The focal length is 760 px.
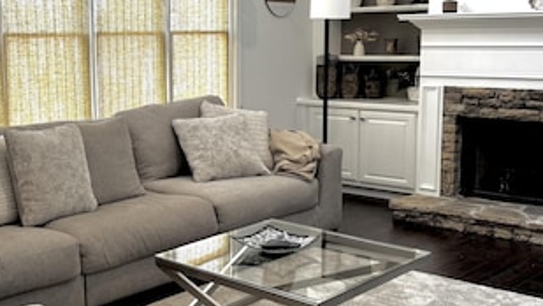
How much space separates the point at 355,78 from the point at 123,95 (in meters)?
2.34

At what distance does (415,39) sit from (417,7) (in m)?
0.47

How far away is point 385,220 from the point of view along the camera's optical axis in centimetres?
578

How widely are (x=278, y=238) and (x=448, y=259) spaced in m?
1.60

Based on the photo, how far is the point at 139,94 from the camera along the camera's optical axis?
5.37 m

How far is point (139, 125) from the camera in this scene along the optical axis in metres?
4.68

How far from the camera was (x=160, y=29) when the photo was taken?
549cm

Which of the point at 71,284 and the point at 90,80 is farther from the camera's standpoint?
the point at 90,80

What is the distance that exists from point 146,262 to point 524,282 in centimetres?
209

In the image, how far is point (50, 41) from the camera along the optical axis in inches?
184

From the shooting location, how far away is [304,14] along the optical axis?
679cm

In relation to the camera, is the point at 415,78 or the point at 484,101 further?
the point at 415,78

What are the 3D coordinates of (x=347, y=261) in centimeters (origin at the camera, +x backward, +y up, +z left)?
(-344, -47, -32)

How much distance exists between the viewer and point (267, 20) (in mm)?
6363

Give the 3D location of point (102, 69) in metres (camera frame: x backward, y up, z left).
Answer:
(-5.04, 0.56, 1.14)

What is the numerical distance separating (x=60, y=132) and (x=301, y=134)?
187 cm

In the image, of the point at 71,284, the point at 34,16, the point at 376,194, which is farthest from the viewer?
the point at 376,194

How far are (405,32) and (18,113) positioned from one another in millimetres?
3661

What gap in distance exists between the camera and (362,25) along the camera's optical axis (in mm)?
7026

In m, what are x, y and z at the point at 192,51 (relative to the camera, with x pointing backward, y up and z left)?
(-5.77, 0.77, 0.60)

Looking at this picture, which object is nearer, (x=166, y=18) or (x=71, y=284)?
(x=71, y=284)

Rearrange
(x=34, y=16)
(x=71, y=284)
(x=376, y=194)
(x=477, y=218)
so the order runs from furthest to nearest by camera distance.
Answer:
(x=376, y=194), (x=477, y=218), (x=34, y=16), (x=71, y=284)

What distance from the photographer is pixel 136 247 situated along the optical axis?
3751mm
